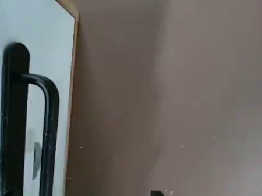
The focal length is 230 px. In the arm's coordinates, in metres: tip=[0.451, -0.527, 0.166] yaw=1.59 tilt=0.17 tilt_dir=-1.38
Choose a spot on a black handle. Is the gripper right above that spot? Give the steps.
Black handle: pixel (50, 152)
Going straight down, the gripper lands at: (113, 139)
Offset right in the picture: about -0.025 m
Offset up in the picture: about 0.027 m, ignoring height (the point only appears below the landing spot because of the viewpoint)
Picture right, in the arm's axes = (cos(yaw), sin(yaw)) = (cos(1.59), sin(1.59)) = (-0.019, 1.000)
Picture up, in the arm's axes = (-sin(yaw), cos(yaw)) = (-1.000, -0.019)
Move = offset right * picture right + offset up * picture up = -0.025 * (-0.019, 1.000) + 0.027 * (-1.000, -0.019) = (-0.027, -0.026) m
New position = tip + move = (0.451, -0.527) + (-0.027, -0.026) = (0.424, -0.553) m
Length of the move = sqrt((-0.027)^2 + (-0.026)^2) = 0.037 m
Lined up (within 0.02 m)? 0.037 >= 0.02, so no
